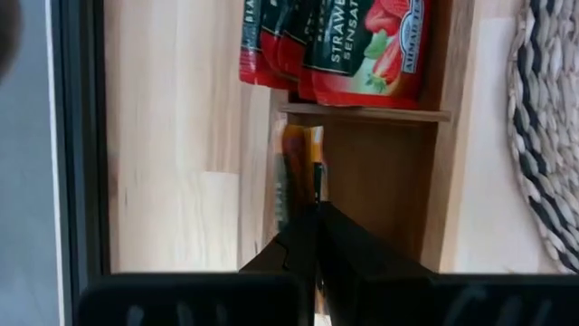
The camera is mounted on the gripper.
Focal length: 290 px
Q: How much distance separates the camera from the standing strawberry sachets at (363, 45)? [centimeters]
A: 12 cm
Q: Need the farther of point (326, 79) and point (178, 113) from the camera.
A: point (178, 113)
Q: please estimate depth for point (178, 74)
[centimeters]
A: 19 cm
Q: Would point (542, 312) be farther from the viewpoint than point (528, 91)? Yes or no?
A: no
